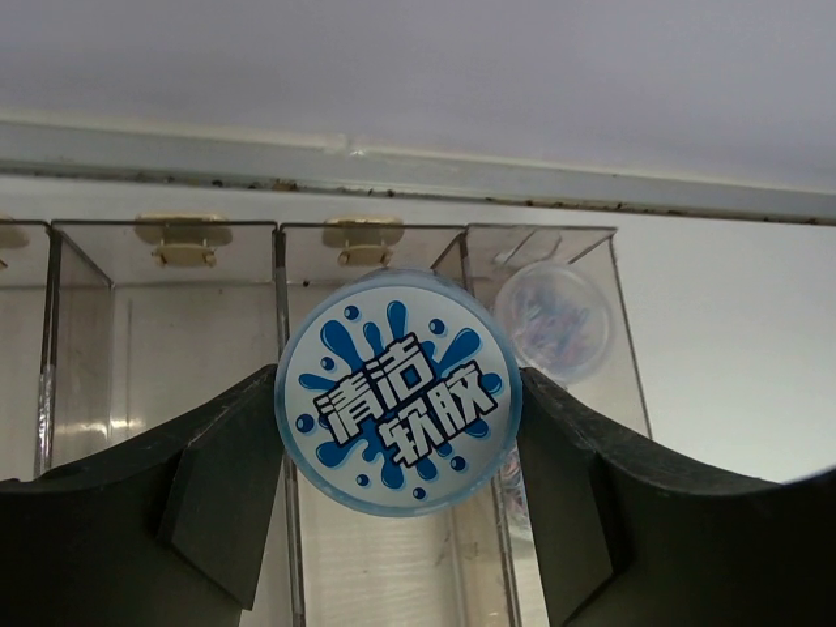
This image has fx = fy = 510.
### Would a 10 cm slot accommodate the blue-white lid at [399, 388] widthwise?
Yes

### What distance separates the blue-white lid at [399, 388] from the camera, in centimetres?
Approximately 13.0 cm

